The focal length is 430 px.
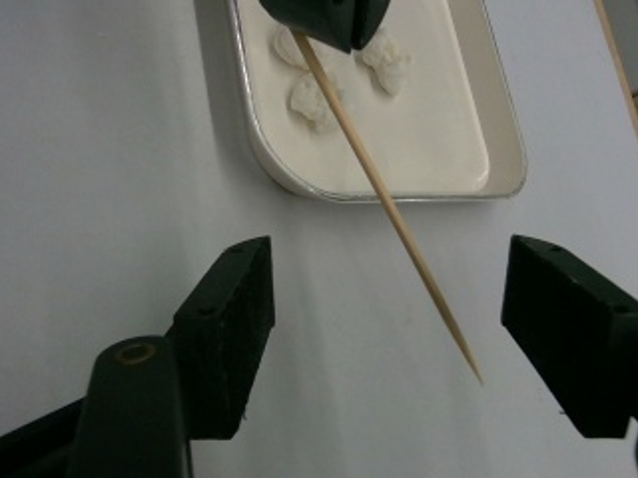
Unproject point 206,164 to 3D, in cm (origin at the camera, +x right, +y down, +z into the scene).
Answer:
(-3.5, -2.4, 14.1)

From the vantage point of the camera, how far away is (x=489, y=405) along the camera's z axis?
0.182 meters

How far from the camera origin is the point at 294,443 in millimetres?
133

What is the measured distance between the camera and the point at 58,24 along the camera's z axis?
0.128 m

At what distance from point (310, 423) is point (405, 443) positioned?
0.136 feet

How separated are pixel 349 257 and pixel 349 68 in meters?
0.082

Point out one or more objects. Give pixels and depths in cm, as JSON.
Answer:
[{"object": "tray", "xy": [497, 150], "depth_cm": 21.9}]

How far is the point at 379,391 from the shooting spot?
0.154 metres

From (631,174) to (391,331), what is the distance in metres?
0.298

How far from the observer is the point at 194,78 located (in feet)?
0.479

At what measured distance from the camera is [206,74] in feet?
0.488

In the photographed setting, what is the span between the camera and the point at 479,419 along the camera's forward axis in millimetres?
177

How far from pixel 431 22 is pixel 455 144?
7.1 centimetres

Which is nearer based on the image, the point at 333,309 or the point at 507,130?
the point at 333,309

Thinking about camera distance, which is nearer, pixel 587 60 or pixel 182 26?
pixel 182 26

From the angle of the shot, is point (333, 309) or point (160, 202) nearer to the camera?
point (160, 202)

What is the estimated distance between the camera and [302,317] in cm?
14.5

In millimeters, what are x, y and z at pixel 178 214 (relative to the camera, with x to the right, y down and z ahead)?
(-41, -7, 132)
